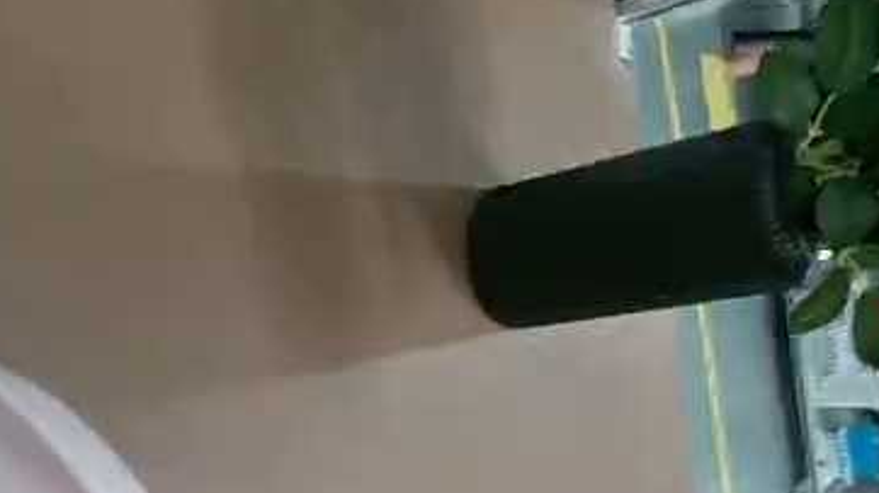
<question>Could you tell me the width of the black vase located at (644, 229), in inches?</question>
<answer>3.5 in</answer>
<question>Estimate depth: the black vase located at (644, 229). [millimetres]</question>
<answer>521 mm</answer>
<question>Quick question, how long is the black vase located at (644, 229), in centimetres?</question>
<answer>20.1 cm</answer>
